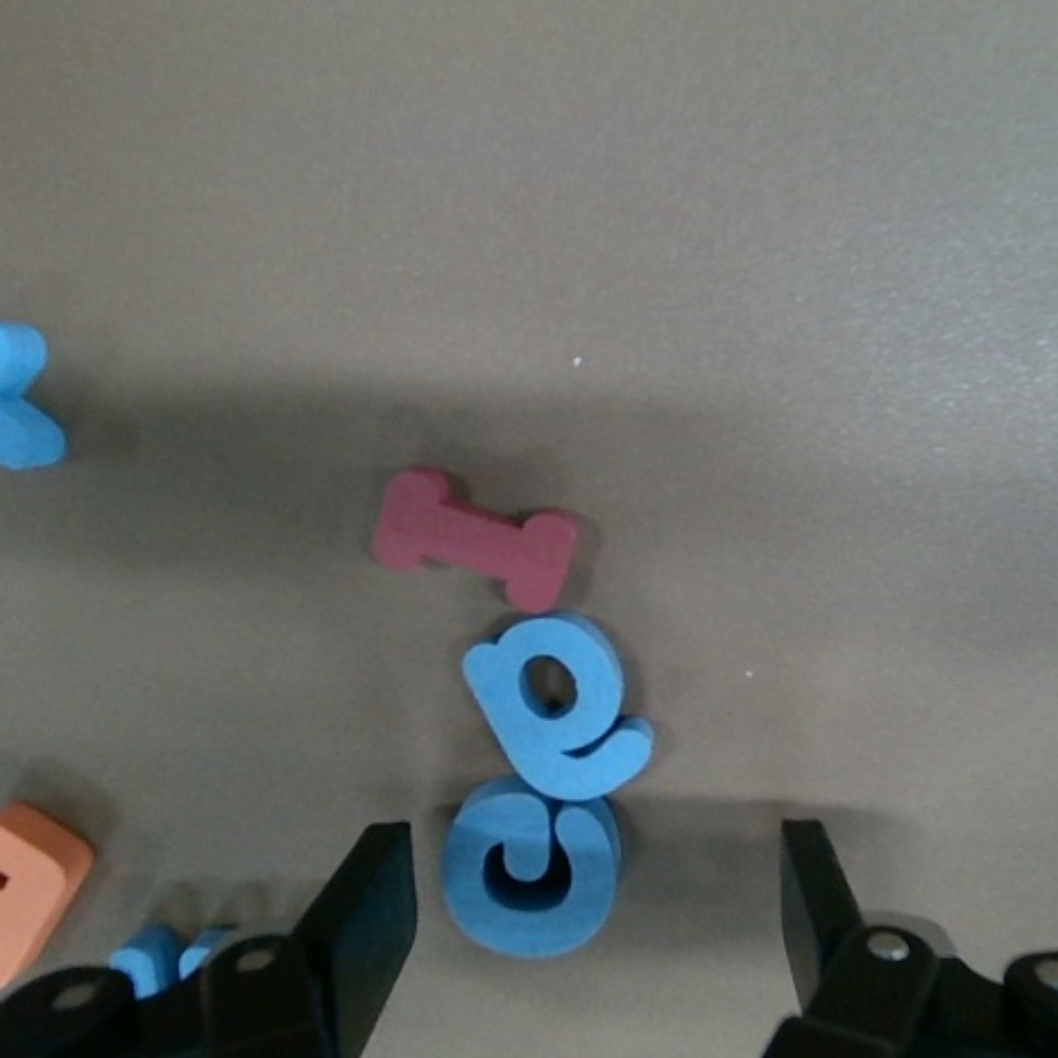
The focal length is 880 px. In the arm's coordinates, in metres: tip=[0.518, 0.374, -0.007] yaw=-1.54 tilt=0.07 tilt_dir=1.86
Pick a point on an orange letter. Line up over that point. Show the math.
Orange letter: pixel (5, 900)
Spot straight below the gripper: (595, 859)
Error right in the picture ~ -0.108 m
Error up in the picture ~ -0.006 m
Picture right, in the arm's axes = (cos(yaw), sin(yaw)) = (cos(-1.54), sin(-1.54)) = (0.031, -1.000)
Picture up, in the arm's axes = (-sin(yaw), cos(yaw)) = (1.000, 0.031)
Move = error right * picture right + error up * picture up = -0.108 * (0.031, -1.000) + (-0.006) * (1.000, 0.031) = (-0.009, 0.108) m
New position = tip + move = (0.518, 0.374) + (-0.009, 0.108) = (0.509, 0.482) m
Distance to move = sqrt((-0.009)**2 + 0.108**2) = 0.108 m
Lined up before moving (within 0.02 m)? 0.108 >= 0.02, so no
